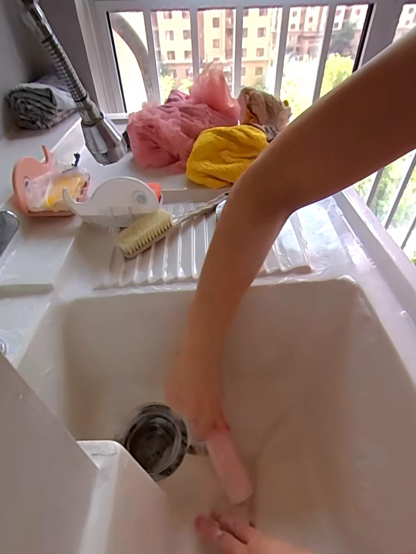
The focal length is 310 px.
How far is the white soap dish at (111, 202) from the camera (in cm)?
48.4
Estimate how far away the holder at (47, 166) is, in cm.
53.0
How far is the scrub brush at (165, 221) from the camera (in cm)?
50.1
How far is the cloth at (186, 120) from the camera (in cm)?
67.1
